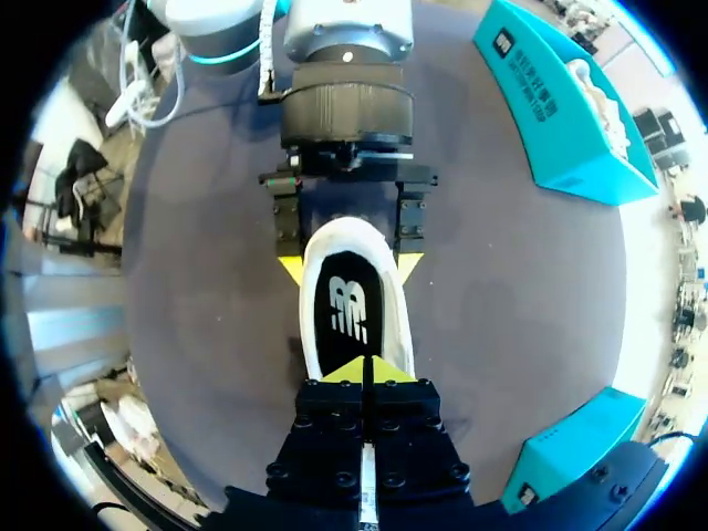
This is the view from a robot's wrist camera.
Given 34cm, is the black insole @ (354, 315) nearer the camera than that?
Yes
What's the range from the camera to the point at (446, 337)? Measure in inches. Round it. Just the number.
9
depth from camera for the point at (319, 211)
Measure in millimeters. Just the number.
234
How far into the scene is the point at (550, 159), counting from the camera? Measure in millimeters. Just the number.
212
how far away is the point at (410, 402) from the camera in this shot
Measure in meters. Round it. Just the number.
0.07
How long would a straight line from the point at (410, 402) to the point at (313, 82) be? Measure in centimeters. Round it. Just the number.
13
